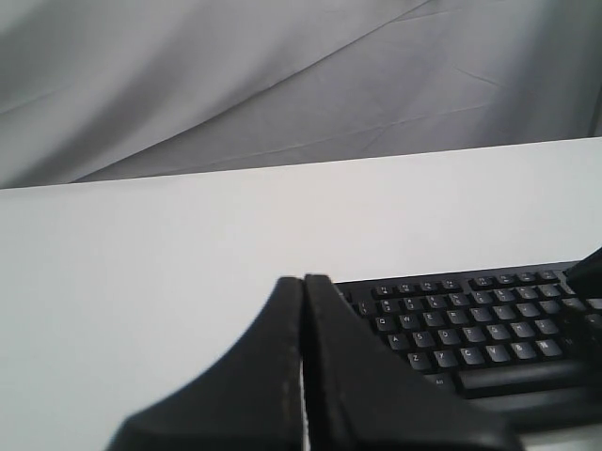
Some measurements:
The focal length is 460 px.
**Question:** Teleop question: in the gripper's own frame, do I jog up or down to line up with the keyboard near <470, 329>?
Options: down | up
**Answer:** down

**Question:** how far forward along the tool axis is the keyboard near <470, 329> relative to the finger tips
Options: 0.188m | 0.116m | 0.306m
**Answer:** 0.188m

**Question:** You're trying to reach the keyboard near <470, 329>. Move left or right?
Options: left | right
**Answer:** right

